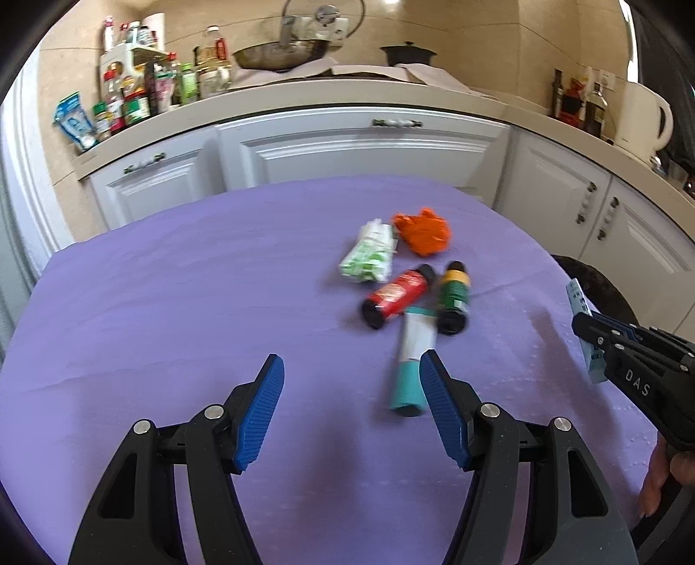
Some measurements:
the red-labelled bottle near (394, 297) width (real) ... 0.021 meters
